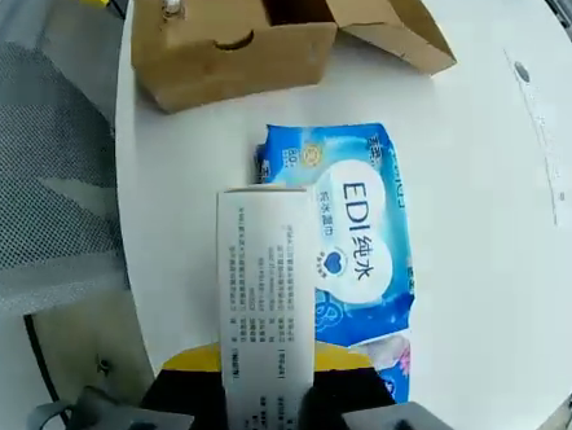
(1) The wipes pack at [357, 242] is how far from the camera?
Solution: The z-distance from the camera to the wipes pack at [357, 242] is 0.20 meters.
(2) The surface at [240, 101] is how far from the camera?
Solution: The z-distance from the camera to the surface at [240, 101] is 0.24 meters.
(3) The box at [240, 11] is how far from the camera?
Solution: The z-distance from the camera to the box at [240, 11] is 0.25 meters.
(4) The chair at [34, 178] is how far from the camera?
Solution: The z-distance from the camera to the chair at [34, 178] is 0.17 meters.
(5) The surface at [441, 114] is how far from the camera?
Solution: The z-distance from the camera to the surface at [441, 114] is 0.26 meters.
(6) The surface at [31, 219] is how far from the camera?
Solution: The z-distance from the camera to the surface at [31, 219] is 0.15 meters.
